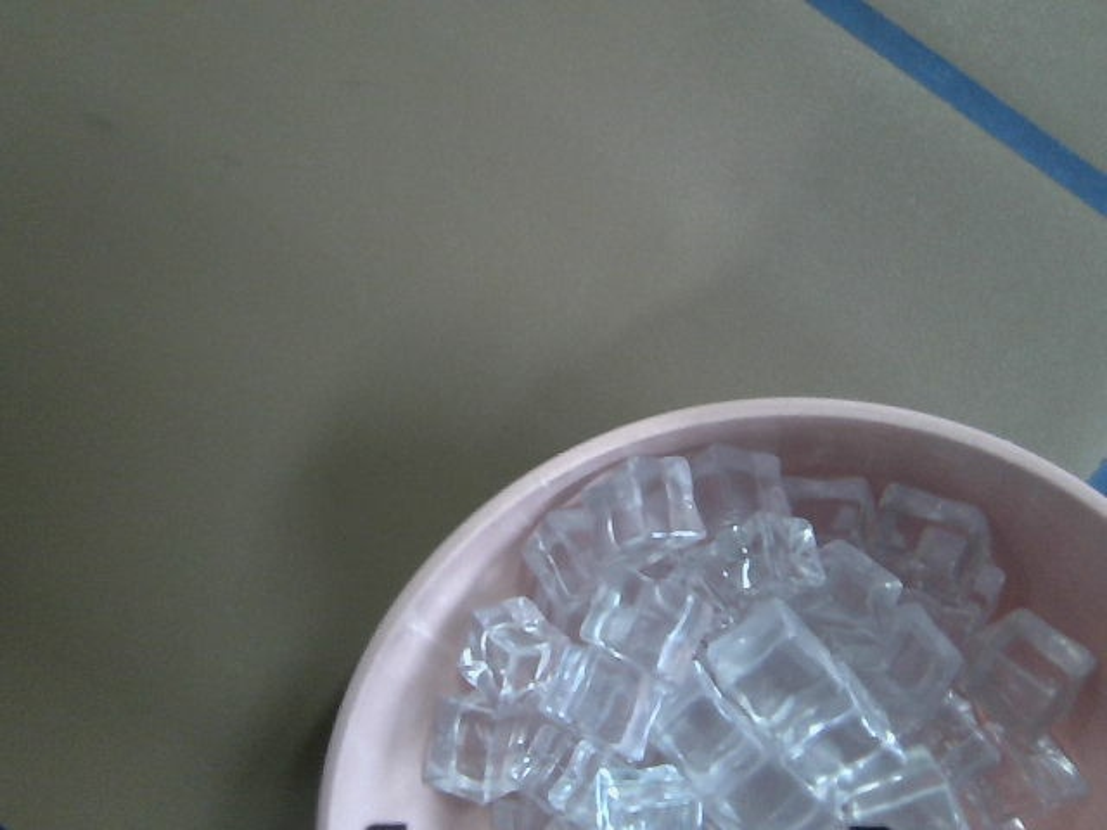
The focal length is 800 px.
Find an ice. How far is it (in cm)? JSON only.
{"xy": [1028, 673], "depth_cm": 20.8}
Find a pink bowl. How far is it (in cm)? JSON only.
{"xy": [1047, 517], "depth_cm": 17.8}
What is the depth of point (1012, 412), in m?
0.251
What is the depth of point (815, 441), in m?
0.195
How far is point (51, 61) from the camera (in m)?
0.273
